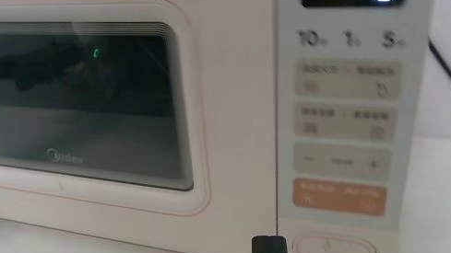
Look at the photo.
<question>What's the depth of the orange button in this frame, in meters? Roughly is fine. Leave out the unit.</question>
<answer>0.24</answer>
<question>What length does the orange button have, in meters? Roughly is fine. Leave out the unit.</question>
<answer>0.06</answer>
